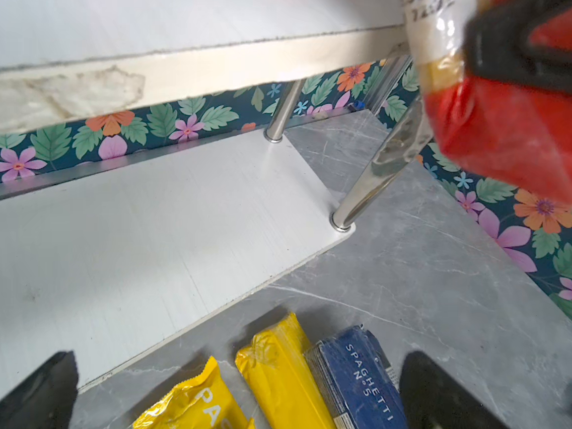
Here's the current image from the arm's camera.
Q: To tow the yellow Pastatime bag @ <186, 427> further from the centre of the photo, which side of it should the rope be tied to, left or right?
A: left
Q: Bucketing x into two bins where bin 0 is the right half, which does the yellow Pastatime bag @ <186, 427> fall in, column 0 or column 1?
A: column 1
